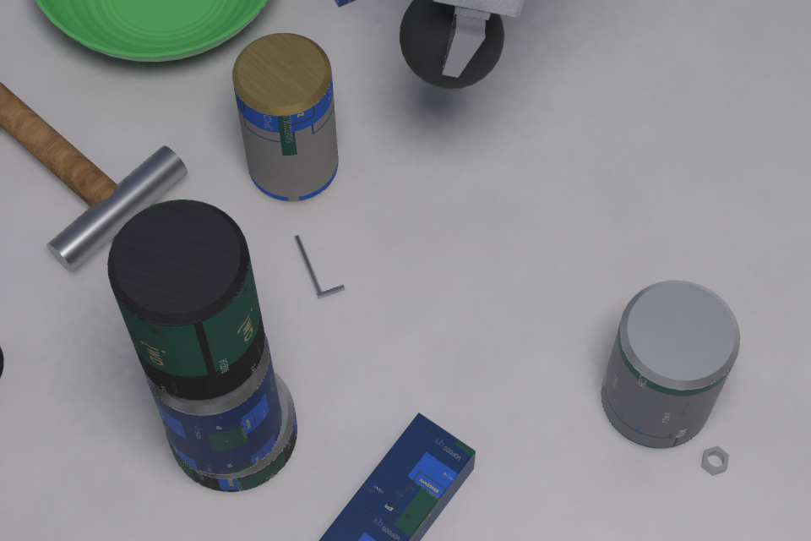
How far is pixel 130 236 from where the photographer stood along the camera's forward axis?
0.801 metres

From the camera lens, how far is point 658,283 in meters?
0.954

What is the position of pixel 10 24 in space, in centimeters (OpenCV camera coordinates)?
(-30.4, -18.9, 117.6)

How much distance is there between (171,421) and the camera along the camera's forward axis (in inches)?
35.68

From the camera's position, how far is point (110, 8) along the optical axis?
1.177 metres

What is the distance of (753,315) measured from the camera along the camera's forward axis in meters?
1.063

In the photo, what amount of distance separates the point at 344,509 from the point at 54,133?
0.358 m

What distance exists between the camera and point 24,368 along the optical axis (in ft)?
3.428

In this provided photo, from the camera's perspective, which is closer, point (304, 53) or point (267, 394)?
point (267, 394)

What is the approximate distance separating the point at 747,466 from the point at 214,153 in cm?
44.0

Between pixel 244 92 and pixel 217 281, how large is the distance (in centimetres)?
24.6

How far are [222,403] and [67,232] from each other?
25.1 centimetres

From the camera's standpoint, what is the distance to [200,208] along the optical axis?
2.654ft

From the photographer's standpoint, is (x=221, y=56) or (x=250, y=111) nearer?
(x=250, y=111)

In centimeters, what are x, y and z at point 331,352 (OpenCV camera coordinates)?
(-5.1, 5.7, 105.0)

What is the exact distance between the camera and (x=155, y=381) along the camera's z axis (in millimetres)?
871

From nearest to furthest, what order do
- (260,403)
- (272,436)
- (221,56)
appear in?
(260,403) → (272,436) → (221,56)
